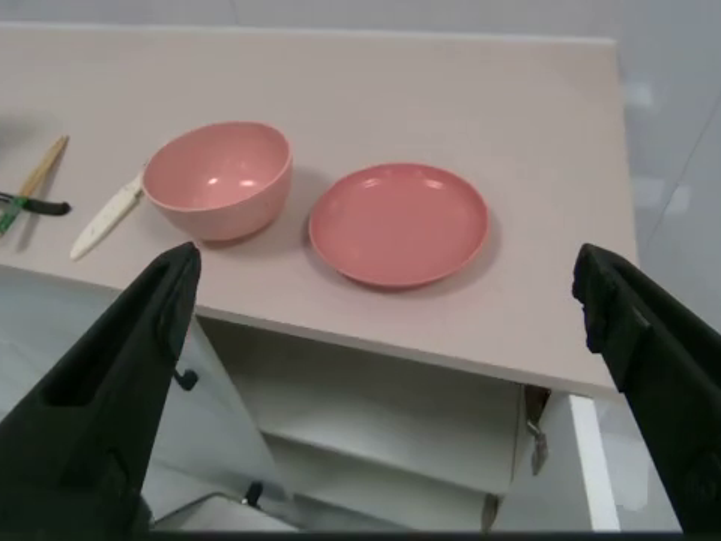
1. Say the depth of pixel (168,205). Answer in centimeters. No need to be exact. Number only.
47
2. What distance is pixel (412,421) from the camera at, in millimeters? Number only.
719
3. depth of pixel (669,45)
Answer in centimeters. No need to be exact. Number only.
71
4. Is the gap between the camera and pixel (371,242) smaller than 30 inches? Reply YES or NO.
YES
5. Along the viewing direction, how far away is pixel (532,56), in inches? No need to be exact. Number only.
26
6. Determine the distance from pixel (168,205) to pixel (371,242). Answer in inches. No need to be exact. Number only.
8
